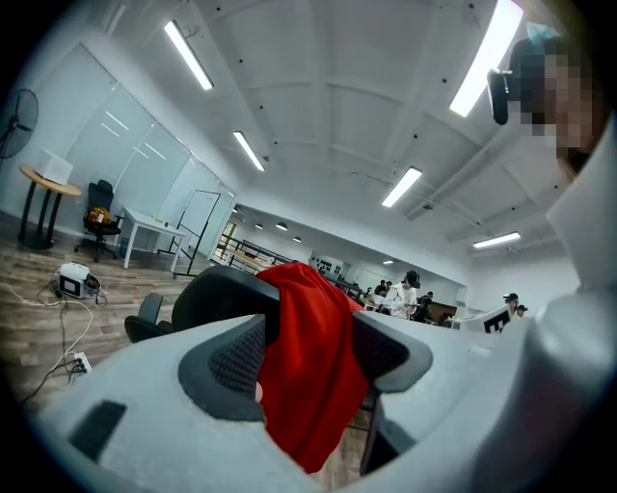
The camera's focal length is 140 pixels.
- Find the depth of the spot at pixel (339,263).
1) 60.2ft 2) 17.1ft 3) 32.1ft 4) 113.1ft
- 2) 17.1ft
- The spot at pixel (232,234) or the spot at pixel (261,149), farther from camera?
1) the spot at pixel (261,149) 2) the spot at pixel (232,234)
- 2) the spot at pixel (232,234)
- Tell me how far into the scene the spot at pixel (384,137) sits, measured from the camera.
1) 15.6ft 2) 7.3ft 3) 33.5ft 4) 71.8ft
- 2) 7.3ft
